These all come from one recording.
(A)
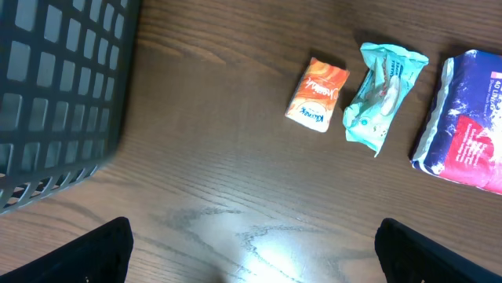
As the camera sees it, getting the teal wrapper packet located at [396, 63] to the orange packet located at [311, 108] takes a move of 89 millimeters to the left, 46 millimeters down and 15 millimeters forward.
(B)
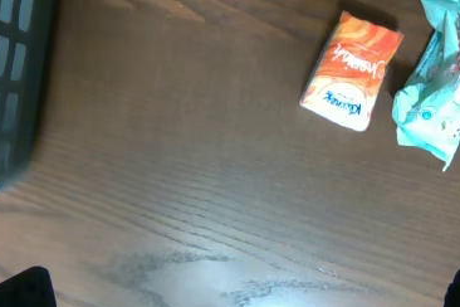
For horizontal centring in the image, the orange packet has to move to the left.
